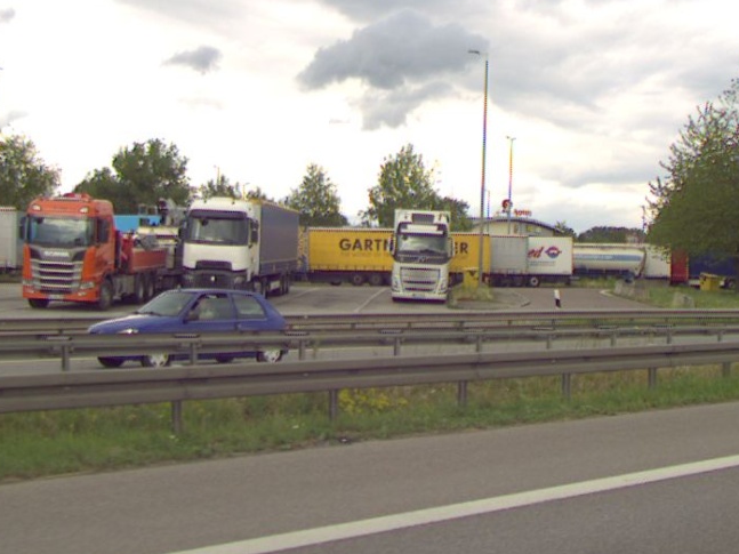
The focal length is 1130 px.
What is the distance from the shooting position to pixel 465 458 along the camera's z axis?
9927 mm

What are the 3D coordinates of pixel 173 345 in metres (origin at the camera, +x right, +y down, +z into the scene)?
(-2.76, 0.93, 15.65)

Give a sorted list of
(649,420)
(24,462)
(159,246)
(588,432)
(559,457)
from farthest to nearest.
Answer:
1. (159,246)
2. (649,420)
3. (588,432)
4. (559,457)
5. (24,462)

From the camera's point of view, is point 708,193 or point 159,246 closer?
point 159,246

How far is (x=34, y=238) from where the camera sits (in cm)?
3505

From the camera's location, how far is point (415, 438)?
11.1 meters

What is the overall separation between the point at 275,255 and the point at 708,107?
31.4 meters

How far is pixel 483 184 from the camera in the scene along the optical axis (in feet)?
194

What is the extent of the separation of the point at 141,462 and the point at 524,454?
3.40m

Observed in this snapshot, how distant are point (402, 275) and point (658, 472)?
132 ft

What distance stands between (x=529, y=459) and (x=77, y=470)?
3824 millimetres

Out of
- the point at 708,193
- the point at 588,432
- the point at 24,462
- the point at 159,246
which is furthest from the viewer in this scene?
the point at 708,193

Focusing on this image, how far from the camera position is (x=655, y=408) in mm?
14279

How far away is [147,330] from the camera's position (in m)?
15.4

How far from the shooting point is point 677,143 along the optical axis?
68729mm

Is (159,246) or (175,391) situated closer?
(175,391)

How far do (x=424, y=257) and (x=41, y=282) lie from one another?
19.1m

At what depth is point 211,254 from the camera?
40.5 metres

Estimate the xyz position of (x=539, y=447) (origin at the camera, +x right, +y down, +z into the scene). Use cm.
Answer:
(157, 153, 1067)

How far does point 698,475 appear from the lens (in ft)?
30.4

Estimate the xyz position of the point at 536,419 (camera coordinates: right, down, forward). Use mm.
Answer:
(1831, 1535, 12722)

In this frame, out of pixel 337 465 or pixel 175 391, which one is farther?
pixel 175 391

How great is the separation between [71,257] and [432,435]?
2570 cm
